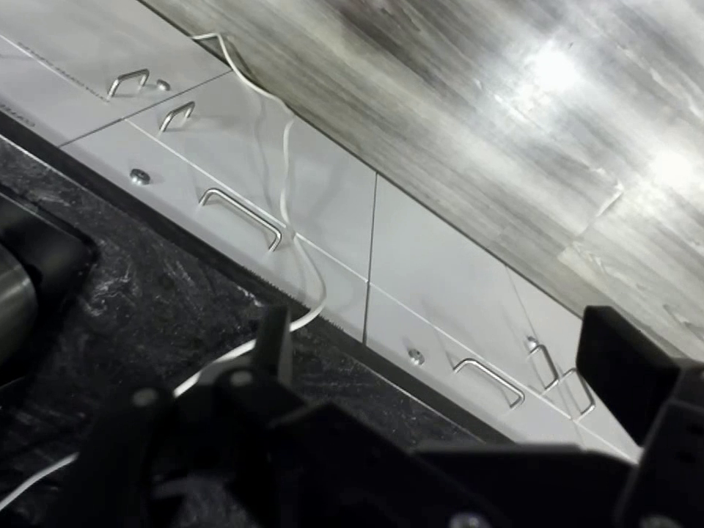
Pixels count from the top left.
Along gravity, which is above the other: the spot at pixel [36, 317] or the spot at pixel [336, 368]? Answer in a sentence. It's the spot at pixel [36, 317].
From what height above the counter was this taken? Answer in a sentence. It's 49.6 cm up.
